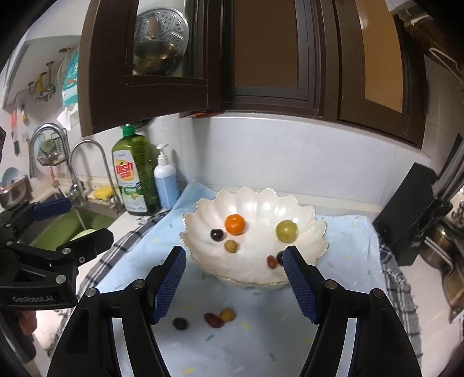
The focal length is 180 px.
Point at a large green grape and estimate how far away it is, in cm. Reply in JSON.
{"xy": [286, 230], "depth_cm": 35.2}
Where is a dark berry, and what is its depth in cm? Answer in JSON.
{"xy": [180, 323], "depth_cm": 21.1}
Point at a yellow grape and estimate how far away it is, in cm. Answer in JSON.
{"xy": [227, 314], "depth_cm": 22.6}
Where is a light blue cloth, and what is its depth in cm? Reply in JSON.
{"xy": [232, 348], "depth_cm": 18.7}
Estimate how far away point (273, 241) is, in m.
0.377
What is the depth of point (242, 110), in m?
0.448
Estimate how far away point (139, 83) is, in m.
0.199
